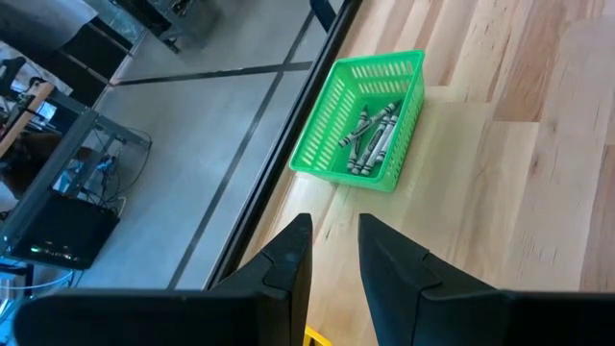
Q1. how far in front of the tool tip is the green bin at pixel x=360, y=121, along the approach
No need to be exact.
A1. 28cm

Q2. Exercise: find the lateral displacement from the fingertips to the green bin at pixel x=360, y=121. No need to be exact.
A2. right: 5cm

